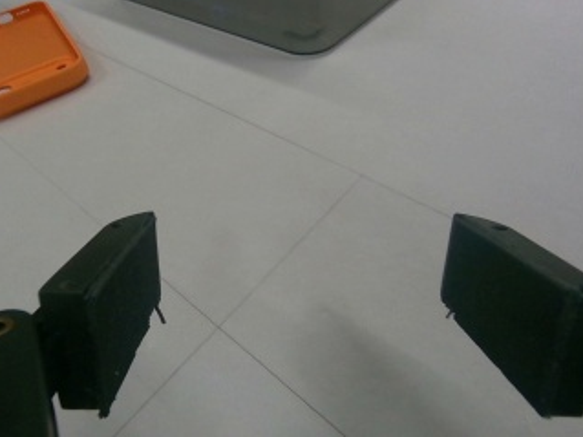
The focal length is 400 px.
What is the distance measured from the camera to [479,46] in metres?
0.241

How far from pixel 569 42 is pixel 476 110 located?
0.084 meters

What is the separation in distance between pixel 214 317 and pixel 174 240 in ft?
0.140

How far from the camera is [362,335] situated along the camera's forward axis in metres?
0.139

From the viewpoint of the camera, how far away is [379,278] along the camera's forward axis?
0.498ft

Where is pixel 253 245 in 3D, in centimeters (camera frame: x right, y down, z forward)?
(-1.6, 1.1, 16.6)

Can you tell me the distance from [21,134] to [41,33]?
0.130 meters

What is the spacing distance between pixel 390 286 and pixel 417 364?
0.096ft

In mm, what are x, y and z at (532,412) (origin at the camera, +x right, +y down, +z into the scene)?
(71, 57, 121)

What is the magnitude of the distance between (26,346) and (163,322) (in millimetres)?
92

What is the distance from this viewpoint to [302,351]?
0.137m

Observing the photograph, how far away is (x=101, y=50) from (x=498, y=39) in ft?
0.874

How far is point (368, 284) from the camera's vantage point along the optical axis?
151mm

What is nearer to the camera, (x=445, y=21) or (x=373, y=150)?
(x=373, y=150)

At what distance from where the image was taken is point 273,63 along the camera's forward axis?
24.9 centimetres

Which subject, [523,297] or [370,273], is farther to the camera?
[370,273]

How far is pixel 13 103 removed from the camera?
0.233m

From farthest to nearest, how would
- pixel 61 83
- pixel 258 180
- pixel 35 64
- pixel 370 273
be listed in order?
pixel 35 64
pixel 61 83
pixel 258 180
pixel 370 273

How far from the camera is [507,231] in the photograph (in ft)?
0.288

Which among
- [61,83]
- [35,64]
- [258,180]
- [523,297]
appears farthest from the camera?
[35,64]

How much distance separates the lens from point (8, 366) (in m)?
0.052

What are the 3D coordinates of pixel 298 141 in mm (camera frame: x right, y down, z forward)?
(3, -39, 203)

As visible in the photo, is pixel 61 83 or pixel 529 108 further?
pixel 61 83
